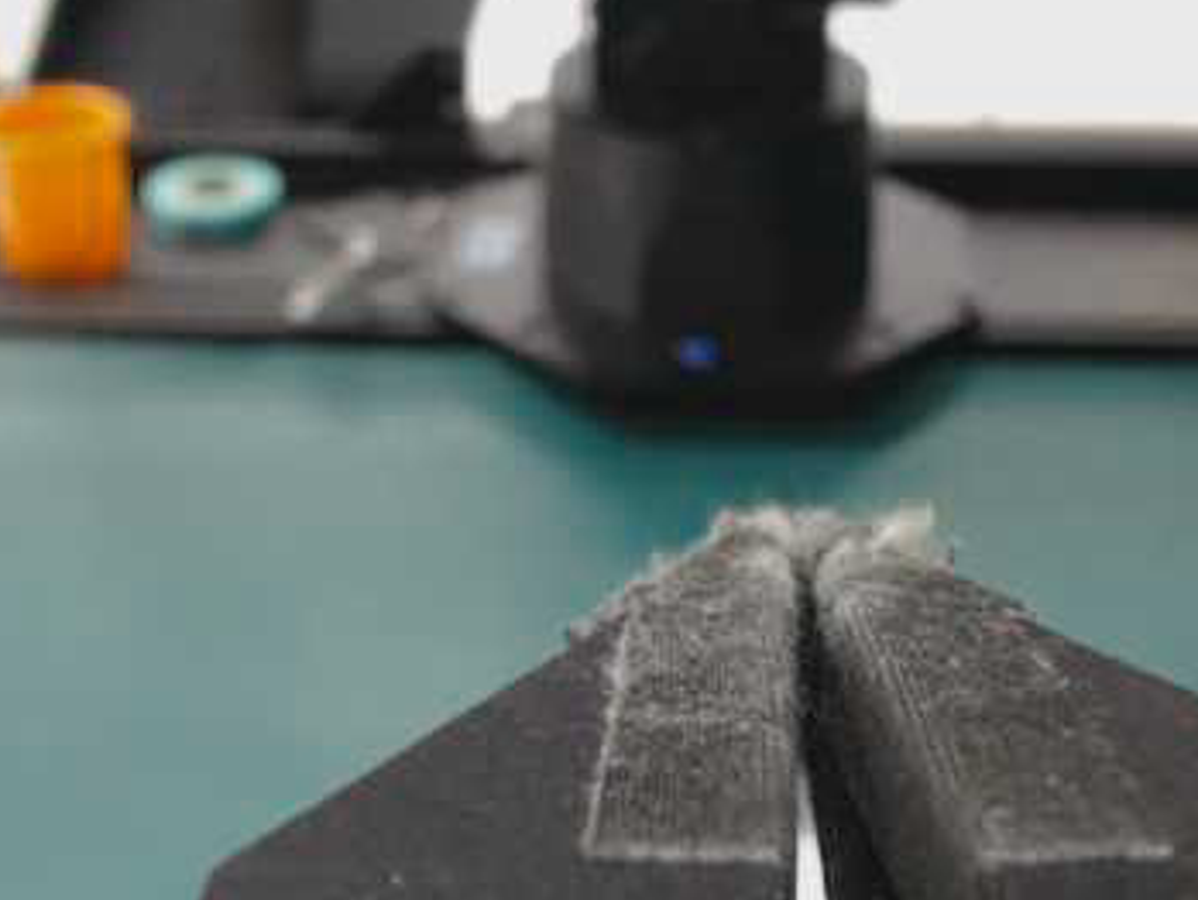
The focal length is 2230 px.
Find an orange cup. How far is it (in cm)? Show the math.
Position in the image: (49, 145)
Edges: (46, 84), (46, 283)
Size in the image = 283 - 84 = 199 px
Real size ≈ 7.5 cm
Distance = focal length * real size / size in the image = 2230 * 7.5 / 199 = 84.0 cm
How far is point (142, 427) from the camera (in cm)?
74.1
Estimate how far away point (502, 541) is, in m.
0.69
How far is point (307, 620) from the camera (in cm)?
65.0
